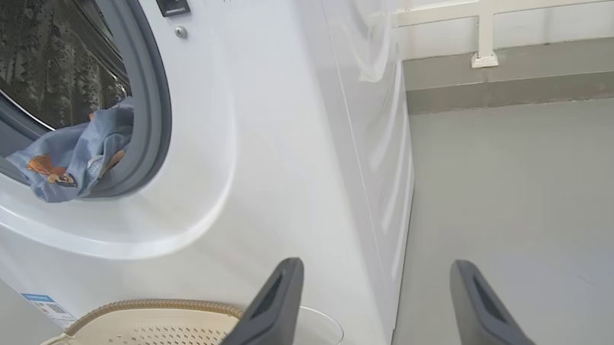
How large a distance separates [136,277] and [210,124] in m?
0.274

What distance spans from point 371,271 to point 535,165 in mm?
524

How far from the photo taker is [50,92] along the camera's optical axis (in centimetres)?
55.6

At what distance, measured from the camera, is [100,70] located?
63.1 cm

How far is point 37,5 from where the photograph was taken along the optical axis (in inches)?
23.19

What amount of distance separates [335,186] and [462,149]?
60.5 cm

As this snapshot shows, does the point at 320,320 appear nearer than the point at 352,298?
No

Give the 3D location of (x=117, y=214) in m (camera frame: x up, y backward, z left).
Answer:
(-0.050, -0.462, 0.217)

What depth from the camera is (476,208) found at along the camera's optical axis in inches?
25.88

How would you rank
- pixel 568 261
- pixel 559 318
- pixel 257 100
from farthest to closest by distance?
pixel 568 261 → pixel 559 318 → pixel 257 100

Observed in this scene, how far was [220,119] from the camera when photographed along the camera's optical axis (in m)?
0.332

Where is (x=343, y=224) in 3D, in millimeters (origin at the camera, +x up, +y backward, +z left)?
(-48, -344, -34)

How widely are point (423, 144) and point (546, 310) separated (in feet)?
1.649

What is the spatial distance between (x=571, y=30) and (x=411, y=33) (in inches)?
17.29

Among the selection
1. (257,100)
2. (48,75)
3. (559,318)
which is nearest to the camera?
(257,100)

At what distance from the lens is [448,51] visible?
104.6cm

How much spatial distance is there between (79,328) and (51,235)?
132 mm

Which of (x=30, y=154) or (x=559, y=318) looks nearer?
(x=30, y=154)

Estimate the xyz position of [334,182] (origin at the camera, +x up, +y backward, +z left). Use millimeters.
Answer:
(-9, -319, -24)

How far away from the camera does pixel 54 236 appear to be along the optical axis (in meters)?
0.509

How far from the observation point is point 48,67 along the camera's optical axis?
570 mm

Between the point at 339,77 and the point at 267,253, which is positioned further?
the point at 267,253

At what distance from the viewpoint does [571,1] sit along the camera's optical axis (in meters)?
0.835
